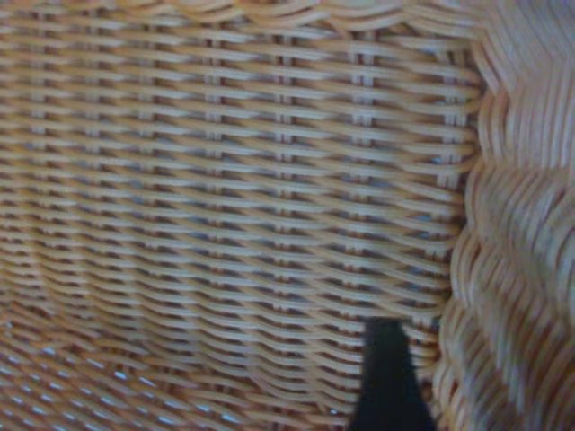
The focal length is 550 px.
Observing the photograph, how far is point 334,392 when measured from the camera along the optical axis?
205 millimetres

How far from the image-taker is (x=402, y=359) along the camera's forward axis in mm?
103

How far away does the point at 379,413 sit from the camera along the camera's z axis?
8.7 centimetres

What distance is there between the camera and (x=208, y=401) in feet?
0.704

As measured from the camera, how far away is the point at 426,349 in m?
0.183
